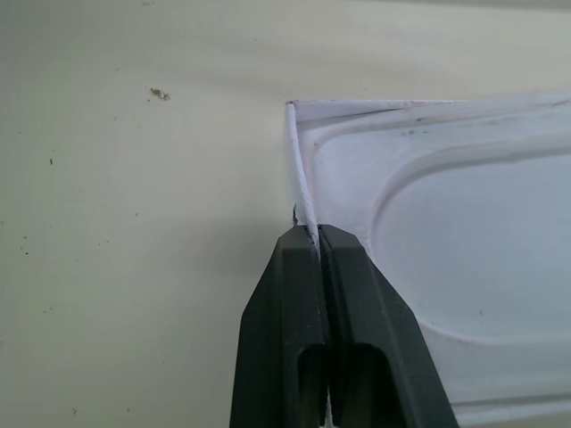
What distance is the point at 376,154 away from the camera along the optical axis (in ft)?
0.37

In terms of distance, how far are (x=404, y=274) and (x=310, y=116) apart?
2.28 inches

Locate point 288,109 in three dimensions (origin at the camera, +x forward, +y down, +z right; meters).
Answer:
(0.120, -0.036, 0.003)

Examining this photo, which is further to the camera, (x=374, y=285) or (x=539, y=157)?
(x=539, y=157)

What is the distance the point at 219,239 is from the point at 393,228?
0.05 m

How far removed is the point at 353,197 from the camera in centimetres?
10.9

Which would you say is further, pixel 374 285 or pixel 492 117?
pixel 492 117

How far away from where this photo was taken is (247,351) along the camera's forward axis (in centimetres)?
6.1

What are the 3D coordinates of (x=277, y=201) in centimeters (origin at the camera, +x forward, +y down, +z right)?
(11.1, -0.4, -0.1)

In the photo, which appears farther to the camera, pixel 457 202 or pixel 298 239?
pixel 457 202

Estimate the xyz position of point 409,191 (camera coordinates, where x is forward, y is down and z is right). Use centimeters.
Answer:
(11.2, -0.7, 4.1)

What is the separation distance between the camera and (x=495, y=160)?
11.9 cm

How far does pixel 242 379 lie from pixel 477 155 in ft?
0.35

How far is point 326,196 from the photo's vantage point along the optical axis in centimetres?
10.8

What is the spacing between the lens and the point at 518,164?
120mm

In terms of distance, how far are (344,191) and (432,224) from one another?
0.03 m

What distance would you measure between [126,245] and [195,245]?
0.072 ft

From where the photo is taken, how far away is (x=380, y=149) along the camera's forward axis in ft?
0.37

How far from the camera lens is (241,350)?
0.201ft

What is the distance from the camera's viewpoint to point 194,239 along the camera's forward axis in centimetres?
11.0

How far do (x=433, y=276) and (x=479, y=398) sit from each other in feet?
0.11
